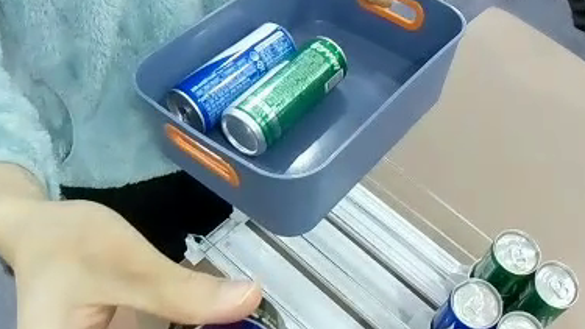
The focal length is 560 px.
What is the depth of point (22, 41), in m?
0.476
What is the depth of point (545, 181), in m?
0.735
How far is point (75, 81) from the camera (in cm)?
52.5
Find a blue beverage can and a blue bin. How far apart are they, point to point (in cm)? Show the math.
Blue beverage can: at (200, 99), depth: about 48.2 cm
Blue bin: at (401, 47), depth: about 55.6 cm
Offset across the image: about 21.8 cm
Depth offset = 55.6 - 48.2 = 7.4 cm
Distance = sqrt(offset across the image^2 + depth offset^2) = sqrt(21.8^2 + 7.4^2) = 23.0 cm
